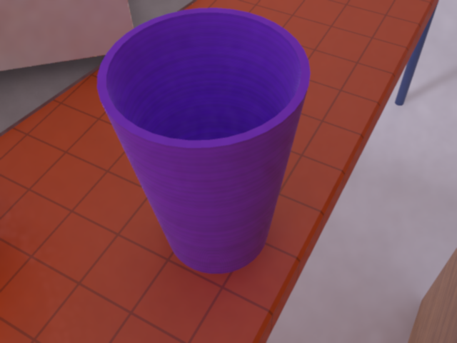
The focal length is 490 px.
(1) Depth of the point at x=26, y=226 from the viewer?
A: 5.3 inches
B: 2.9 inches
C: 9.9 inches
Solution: C: 9.9 inches
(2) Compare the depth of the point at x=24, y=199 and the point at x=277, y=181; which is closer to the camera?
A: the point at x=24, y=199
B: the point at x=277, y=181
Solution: B: the point at x=277, y=181
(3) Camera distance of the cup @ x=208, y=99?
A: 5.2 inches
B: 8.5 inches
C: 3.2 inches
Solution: B: 8.5 inches
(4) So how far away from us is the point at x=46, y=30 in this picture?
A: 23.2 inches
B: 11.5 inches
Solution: B: 11.5 inches
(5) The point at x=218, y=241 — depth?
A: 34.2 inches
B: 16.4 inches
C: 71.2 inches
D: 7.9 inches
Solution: D: 7.9 inches
